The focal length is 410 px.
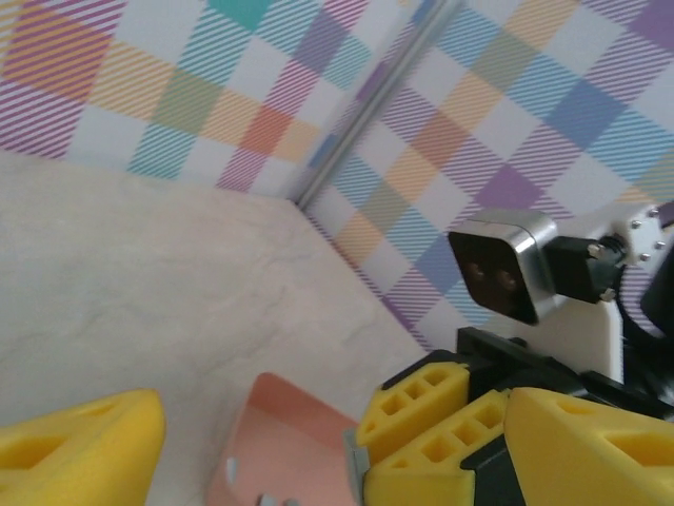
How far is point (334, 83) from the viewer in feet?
2.59

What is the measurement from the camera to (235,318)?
0.50 m

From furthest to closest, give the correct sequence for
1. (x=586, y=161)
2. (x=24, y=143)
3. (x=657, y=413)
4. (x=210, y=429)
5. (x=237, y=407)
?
(x=586, y=161) > (x=24, y=143) > (x=237, y=407) > (x=210, y=429) > (x=657, y=413)

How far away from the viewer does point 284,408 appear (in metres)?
0.41

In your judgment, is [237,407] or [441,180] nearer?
[237,407]

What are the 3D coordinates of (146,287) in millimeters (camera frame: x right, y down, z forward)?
(-200, 36, 448)

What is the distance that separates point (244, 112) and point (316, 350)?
16.23 inches

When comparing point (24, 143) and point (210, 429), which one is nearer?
point (210, 429)

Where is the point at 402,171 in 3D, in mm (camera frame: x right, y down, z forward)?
(151, -175, 871)

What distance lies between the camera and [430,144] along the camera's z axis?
0.84 meters

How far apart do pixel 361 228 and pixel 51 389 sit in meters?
0.70

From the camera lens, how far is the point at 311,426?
16.47 inches

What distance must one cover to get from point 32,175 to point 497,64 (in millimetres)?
767

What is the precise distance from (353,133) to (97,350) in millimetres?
692

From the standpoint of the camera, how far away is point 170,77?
1.841 feet

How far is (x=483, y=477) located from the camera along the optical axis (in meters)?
0.14

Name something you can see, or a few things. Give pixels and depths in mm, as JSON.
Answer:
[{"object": "pink tray", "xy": [279, 432], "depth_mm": 404}]

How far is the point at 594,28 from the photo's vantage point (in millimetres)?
684
